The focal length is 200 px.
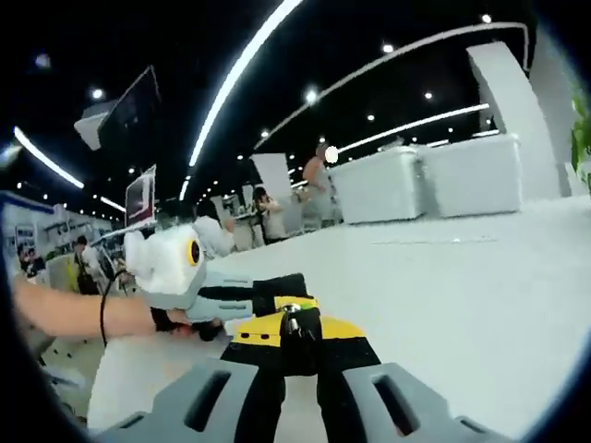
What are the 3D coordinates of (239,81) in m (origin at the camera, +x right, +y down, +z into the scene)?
(-0.979, -2.167, 2.305)

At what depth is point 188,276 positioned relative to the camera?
0.148m

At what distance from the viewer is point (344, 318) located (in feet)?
0.616

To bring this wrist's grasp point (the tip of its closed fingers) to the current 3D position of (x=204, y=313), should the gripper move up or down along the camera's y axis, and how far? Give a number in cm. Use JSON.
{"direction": "down", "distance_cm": 2.7}

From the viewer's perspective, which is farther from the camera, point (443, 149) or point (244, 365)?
point (443, 149)

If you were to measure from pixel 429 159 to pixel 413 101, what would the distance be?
164.93 inches

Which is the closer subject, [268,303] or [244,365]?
[244,365]

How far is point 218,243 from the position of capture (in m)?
1.448

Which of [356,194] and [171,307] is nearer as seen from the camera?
[171,307]

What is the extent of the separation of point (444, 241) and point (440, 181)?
31.6 cm

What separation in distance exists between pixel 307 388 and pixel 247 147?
499.3cm

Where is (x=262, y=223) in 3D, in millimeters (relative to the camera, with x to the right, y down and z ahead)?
(-434, 12, 2054)

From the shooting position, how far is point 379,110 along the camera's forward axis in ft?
12.088

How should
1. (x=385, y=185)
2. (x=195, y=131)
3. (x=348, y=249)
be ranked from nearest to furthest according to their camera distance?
1. (x=348, y=249)
2. (x=385, y=185)
3. (x=195, y=131)

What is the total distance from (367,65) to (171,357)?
3.237 metres

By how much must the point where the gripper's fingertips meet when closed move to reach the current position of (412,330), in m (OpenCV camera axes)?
(0.087, 0.042, 0.009)

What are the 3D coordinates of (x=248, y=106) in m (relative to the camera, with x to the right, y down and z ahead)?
(-0.994, -2.119, 3.009)

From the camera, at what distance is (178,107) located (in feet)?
7.314

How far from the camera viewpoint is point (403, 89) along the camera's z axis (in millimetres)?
2906

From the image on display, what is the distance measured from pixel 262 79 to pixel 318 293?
3230mm

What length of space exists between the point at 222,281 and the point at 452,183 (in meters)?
0.704

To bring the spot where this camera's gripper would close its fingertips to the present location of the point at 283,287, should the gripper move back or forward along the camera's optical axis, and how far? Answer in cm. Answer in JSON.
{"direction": "forward", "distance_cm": 7.0}

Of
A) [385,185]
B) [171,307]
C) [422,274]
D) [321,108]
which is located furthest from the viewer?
[321,108]

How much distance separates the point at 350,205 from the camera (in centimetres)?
89.6

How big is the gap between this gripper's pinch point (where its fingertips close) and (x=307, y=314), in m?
0.019

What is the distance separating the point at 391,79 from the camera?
264.9 cm

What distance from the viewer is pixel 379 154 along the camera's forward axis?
689 millimetres
